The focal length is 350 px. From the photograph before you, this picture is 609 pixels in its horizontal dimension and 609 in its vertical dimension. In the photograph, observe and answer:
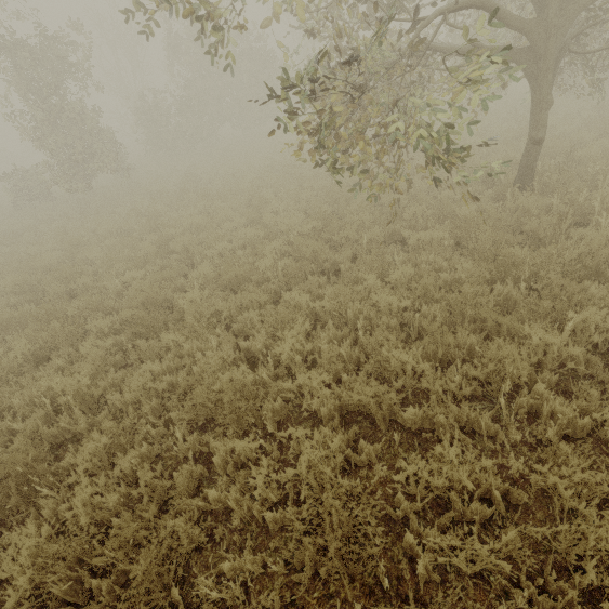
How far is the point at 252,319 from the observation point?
19.8 ft

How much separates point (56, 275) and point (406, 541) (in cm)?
985

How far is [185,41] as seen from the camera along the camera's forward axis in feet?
72.4

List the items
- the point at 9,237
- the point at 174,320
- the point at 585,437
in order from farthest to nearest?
the point at 9,237 → the point at 174,320 → the point at 585,437

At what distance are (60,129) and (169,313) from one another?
43.9 ft

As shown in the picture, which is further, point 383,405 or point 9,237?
point 9,237

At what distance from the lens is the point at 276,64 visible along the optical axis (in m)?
25.4

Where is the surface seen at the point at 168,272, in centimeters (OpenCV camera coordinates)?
(-303, -72, 786)

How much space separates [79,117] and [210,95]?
1011cm

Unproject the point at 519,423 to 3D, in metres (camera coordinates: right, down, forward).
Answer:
(2.41, 1.33, 3.77)

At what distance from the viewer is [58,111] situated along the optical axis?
13.7 meters

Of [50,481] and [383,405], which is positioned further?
[50,481]

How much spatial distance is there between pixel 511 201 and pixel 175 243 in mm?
8006

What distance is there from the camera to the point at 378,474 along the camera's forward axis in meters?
3.57

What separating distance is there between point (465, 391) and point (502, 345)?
3.02ft

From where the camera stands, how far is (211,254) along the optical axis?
878 centimetres

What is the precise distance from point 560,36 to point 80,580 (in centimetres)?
1083

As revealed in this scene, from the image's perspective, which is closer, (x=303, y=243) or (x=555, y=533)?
(x=555, y=533)

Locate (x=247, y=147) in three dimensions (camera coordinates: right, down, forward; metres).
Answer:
(-3.16, -8.73, 19.56)

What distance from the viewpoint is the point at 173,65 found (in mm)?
23015

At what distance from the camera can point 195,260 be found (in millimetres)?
8868

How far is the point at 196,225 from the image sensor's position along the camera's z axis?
408 inches

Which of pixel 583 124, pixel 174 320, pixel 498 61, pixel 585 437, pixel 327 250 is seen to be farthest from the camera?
pixel 583 124
